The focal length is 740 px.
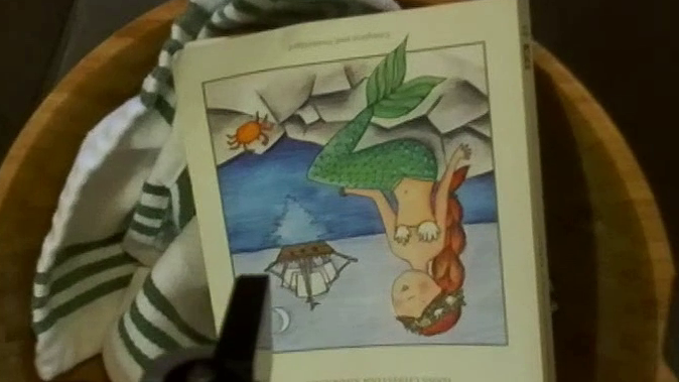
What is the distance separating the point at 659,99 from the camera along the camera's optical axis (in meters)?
0.40

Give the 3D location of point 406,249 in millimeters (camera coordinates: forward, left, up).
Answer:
(279, -25, -22)

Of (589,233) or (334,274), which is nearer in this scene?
(334,274)

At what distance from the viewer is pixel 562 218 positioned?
1.076 feet

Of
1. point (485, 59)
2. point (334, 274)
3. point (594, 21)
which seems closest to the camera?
point (485, 59)

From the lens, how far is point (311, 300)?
28.9cm

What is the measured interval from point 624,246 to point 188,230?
0.18 metres

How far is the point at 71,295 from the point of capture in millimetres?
322

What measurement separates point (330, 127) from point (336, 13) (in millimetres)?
44

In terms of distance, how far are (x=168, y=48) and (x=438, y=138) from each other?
113mm

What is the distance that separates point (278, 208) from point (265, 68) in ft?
0.17

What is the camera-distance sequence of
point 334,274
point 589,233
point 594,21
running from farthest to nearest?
1. point 594,21
2. point 589,233
3. point 334,274

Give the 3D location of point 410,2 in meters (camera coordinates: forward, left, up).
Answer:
(0.291, -0.028, 0.074)

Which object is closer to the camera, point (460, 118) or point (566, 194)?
point (460, 118)

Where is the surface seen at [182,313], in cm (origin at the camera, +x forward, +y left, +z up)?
(31.4, 6.7, -5.2)

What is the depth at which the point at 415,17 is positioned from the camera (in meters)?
0.27

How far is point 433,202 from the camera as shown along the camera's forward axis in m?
0.28

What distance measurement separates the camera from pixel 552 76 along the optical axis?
0.28 metres

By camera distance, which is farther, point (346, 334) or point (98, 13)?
point (98, 13)

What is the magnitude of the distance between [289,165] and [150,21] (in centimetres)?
8.6

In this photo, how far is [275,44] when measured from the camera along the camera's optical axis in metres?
0.27

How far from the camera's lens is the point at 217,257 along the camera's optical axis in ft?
0.94

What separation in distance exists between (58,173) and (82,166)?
0.077 feet
